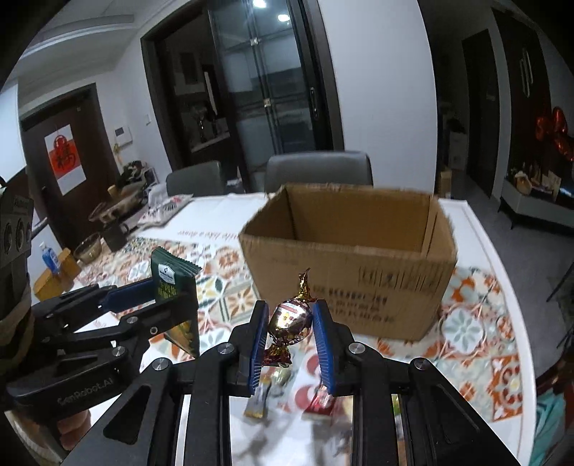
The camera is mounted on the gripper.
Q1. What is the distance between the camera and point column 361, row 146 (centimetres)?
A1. Looks like 120.7 cm.

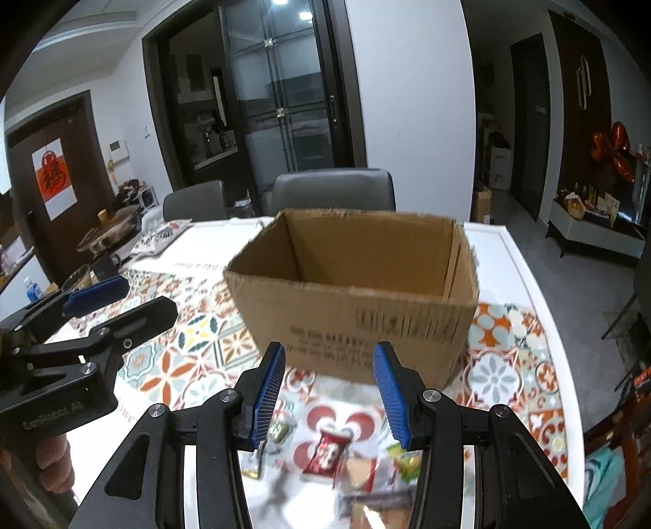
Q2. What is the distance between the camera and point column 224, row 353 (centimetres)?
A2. Looks like 34.4 cm.

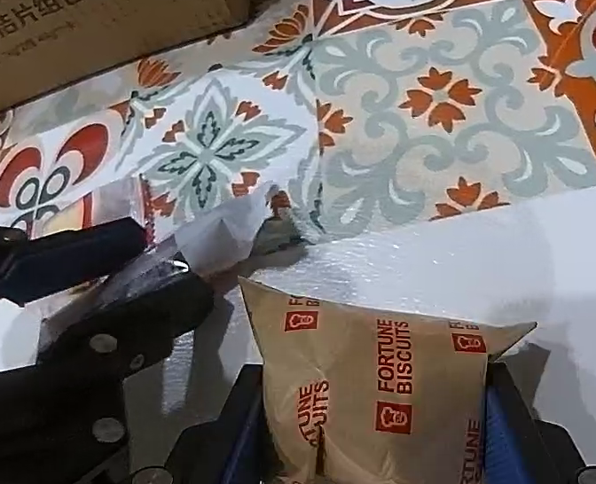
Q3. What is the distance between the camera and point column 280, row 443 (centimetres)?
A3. Looks like 10.4 cm.

